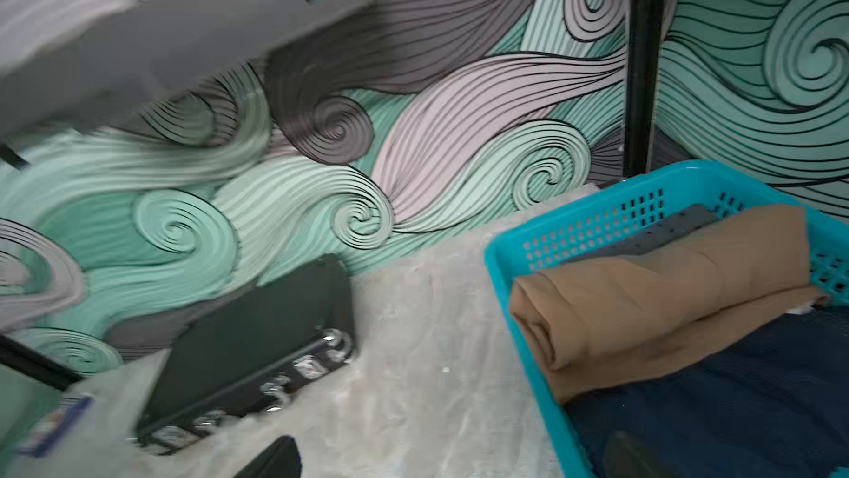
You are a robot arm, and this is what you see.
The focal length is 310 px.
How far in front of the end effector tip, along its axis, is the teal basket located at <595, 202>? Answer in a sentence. Looking down the gripper's axis, the fingertips are behind the teal basket located at <595, 202> by 0.304 meters.
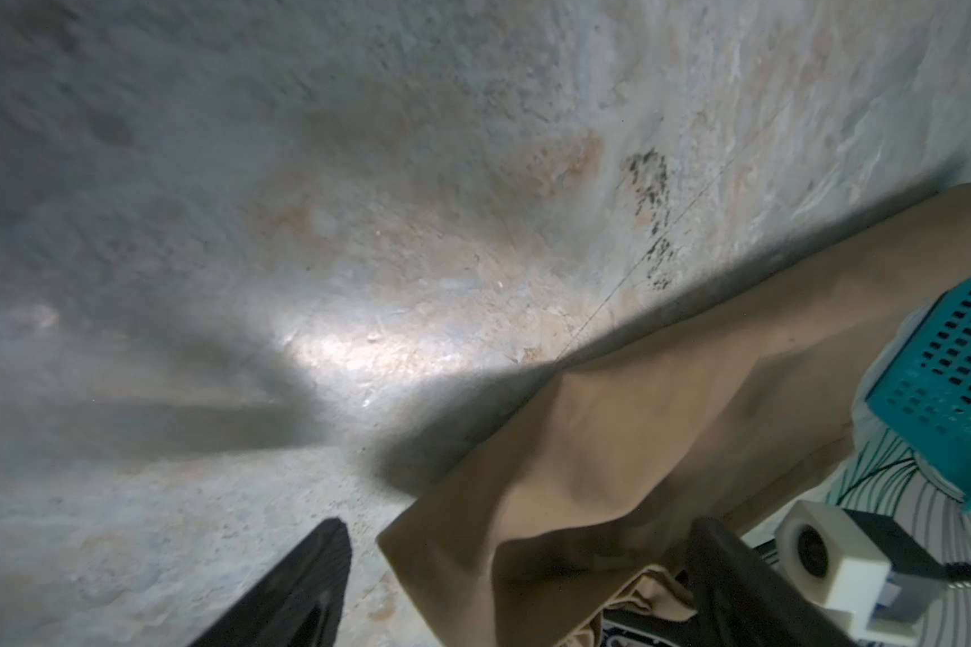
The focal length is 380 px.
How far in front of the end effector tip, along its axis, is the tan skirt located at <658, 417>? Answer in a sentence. Looking down the gripper's axis, the fingertips are behind the tan skirt located at <658, 417> by 0.055 meters.
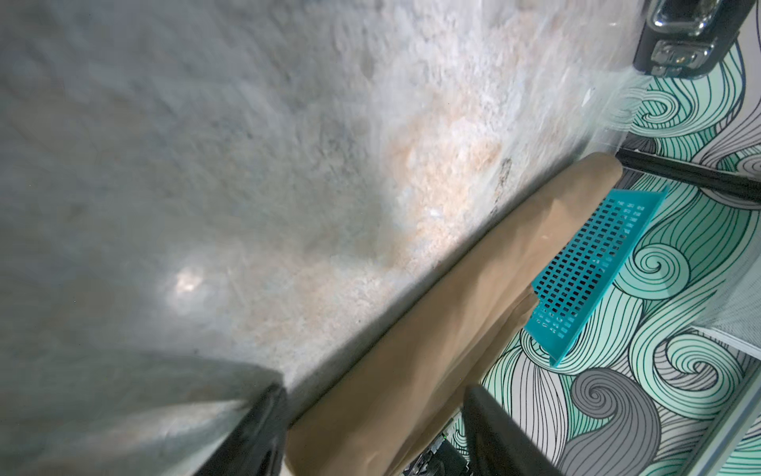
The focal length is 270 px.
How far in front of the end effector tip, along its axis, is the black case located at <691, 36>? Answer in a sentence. Looking down the gripper's axis, the fingertips are behind the black case located at <691, 36> by 0.221 meters.
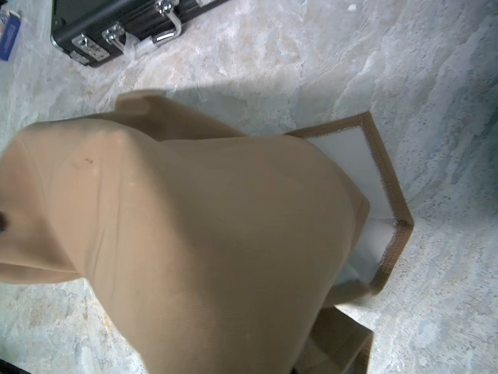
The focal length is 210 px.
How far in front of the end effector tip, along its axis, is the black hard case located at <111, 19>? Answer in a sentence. Looking down the gripper's axis, the fingertips are behind the black hard case located at <111, 19> by 0.291 meters.
